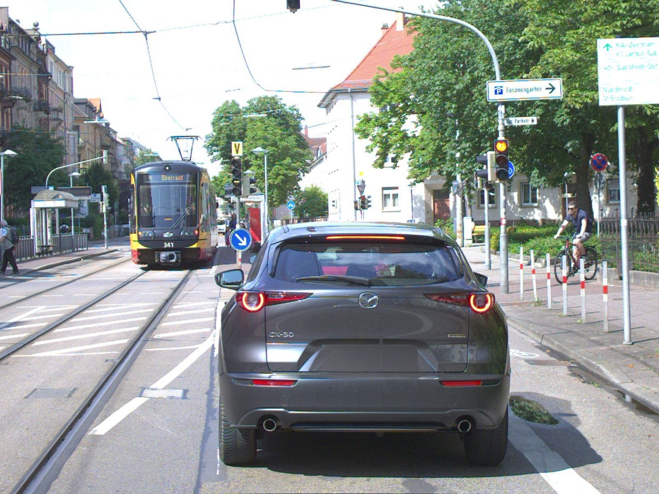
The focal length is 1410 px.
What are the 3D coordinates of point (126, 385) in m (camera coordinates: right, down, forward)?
(-1.88, 1.28, 13.06)

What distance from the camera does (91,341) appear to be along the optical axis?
18.0 m

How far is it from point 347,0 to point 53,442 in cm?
1936

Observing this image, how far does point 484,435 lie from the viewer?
8.47m

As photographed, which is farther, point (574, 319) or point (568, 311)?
point (568, 311)

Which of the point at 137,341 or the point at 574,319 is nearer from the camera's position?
the point at 137,341

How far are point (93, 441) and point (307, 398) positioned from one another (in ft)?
7.81

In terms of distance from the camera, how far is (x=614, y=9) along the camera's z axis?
34.6 meters

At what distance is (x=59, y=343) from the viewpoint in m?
17.8

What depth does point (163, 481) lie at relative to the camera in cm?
830

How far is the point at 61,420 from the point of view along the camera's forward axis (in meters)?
10.8

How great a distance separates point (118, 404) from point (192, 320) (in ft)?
32.5

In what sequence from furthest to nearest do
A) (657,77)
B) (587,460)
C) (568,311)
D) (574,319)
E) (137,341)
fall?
(568,311)
(574,319)
(137,341)
(657,77)
(587,460)

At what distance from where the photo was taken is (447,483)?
834 cm

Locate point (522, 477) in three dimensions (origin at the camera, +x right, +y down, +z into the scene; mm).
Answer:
(1193, 1411, 8699)

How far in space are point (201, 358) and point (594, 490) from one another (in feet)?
26.2

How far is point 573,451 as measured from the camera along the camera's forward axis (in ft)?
32.3

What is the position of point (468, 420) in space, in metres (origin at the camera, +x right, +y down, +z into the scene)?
(0.80, 0.99, 8.13)

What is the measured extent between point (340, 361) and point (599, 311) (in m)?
14.1

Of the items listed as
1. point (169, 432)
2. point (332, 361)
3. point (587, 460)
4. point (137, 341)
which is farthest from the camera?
point (137, 341)

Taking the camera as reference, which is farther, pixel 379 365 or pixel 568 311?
pixel 568 311

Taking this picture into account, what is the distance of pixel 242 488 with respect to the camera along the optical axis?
814cm

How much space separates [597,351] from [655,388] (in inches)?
113
